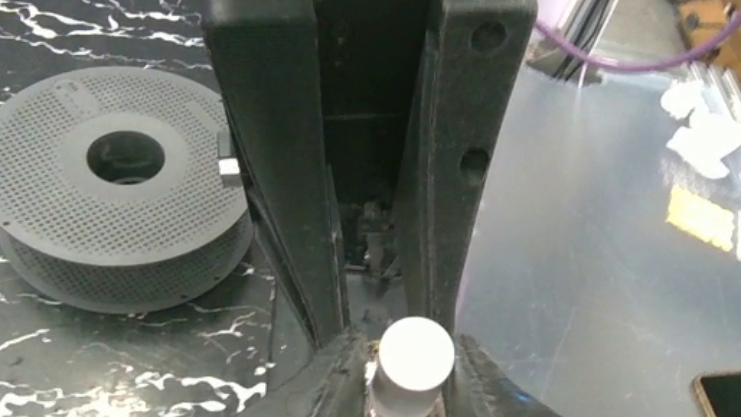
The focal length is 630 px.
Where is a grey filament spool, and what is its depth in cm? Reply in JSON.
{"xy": [117, 214], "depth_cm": 43.4}
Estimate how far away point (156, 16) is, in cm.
65.9
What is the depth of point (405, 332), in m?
0.129
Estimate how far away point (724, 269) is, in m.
0.676
